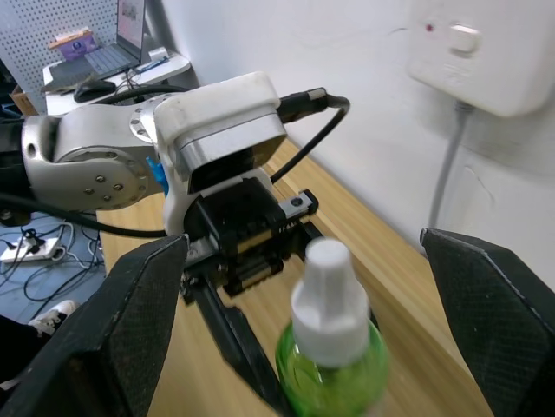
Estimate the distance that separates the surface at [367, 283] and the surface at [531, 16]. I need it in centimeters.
About 22.3 centimeters.
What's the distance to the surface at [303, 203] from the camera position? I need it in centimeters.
About 17.3 centimeters.
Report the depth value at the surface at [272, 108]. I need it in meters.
About 0.124 meters.
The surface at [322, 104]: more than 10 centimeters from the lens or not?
Yes.
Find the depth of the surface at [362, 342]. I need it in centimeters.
About 11.0 centimeters.
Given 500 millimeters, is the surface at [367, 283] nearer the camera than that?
Yes.
